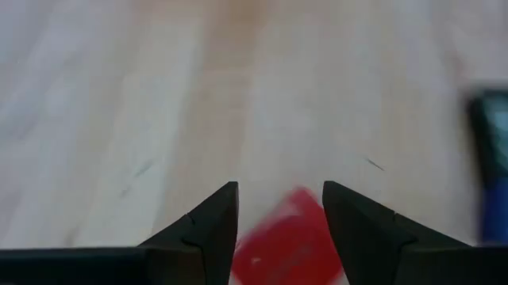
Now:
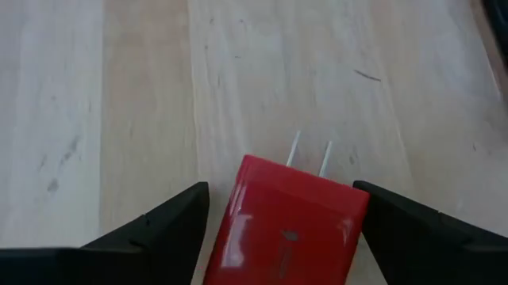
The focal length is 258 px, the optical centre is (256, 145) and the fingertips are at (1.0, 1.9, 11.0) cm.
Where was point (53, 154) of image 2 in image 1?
[132, 167]
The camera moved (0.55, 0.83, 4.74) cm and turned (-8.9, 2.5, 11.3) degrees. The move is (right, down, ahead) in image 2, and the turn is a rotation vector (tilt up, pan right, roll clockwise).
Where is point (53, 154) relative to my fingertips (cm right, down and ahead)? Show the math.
Same point in image 1: (132, 167)
Lens distortion: small
Without the rotation = (132, 167) rotated by (8.9, -2.5, -11.3) degrees = (122, 152)
Shift in x = 122 - 53 = 69 px
Pixels from centre = 122 - 256 = -134 px
Depth = (focal length * move right - pixels from centre * move ahead) / shift = (258 * 0.55 - (-134) * 4.74) / 69 = (141.9 - (-635.16)) / 69 = 777.06 / 69 = 11.3 cm
Right of the camera = (x - centre x) * depth / focal length = (53 - 256) * 11.3 / 258 = -8.9 cm
Down from the camera = (y - centre y) * depth / focal length = (154 - 145) * 11.3 / 258 = 0.4 cm
From the fingertips = (right, down, depth) - fingertips = (-8.9, 0.4, 11.3) - (1.0, 1.9, 11.0) = (-9.9, -1.5, 0.3) cm
Between the fingers? no
